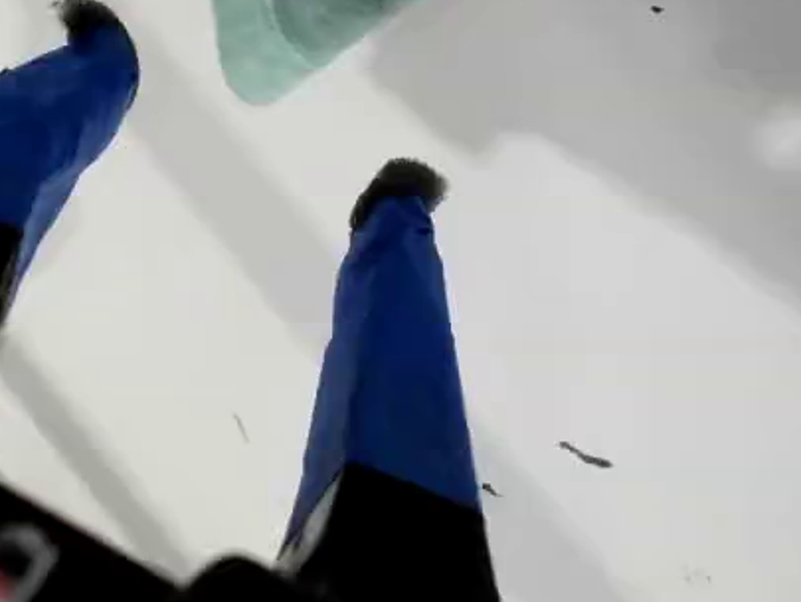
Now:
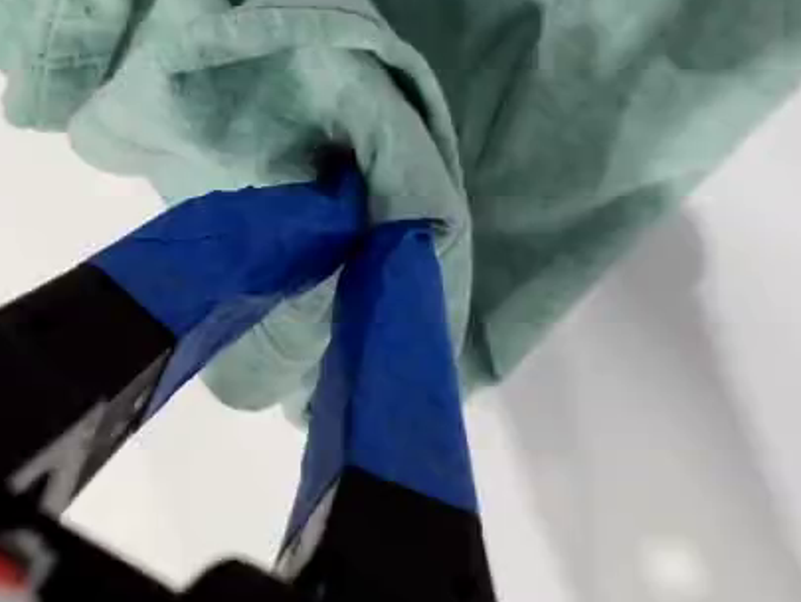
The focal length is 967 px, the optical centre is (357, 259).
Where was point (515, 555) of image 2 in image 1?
out of view
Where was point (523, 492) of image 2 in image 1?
out of view
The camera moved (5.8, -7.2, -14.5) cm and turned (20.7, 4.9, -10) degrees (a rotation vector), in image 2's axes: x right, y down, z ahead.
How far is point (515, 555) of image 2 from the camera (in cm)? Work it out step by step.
Same point in image 1: out of view, so can't triangulate
Depth ≈ 26.9 cm
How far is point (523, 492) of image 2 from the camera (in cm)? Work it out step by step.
Same point in image 1: out of view, so can't triangulate
Depth ≈ 26.5 cm
